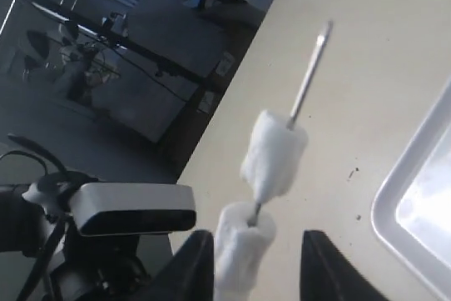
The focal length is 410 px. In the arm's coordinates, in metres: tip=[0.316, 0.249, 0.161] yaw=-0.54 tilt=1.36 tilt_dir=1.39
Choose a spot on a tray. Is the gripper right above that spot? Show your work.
Tray: at (450, 205)
Going straight down, the gripper lands: below the image
Gap right in the image ≈ -0.030 m
Gap up in the image ≈ 0.114 m
Image right, in the arm's axes = (cos(yaw), sin(yaw)) = (cos(-0.54), sin(-0.54)) = (0.858, -0.514)
Image up, in the arm's axes = (-sin(yaw), cos(yaw)) = (0.514, 0.858)
Move = gap right × image right + gap up × image up = -0.030 × (0.858, -0.514) + 0.114 × (0.514, 0.858) = (0.033, 0.113) m
New position = tip + move = (0.316, 0.249) + (0.033, 0.113) = (0.349, 0.362) m
Length of the move = √(0.033² + 0.113²) = 0.118 m
Lined up (within 0.02 m)? 0.118 ≥ 0.02, so no
